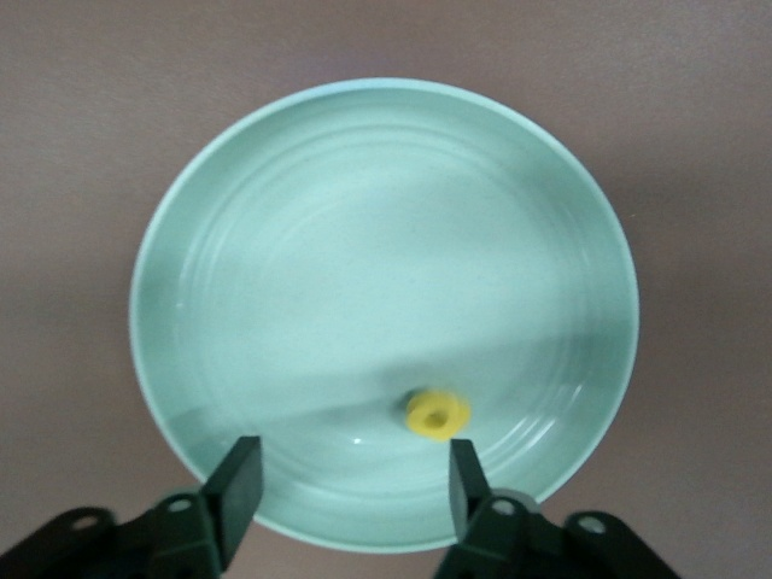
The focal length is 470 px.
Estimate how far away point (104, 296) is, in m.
0.202
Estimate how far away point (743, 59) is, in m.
0.178
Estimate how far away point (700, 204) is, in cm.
19.3
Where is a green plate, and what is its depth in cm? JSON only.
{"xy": [241, 216], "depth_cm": 18.4}
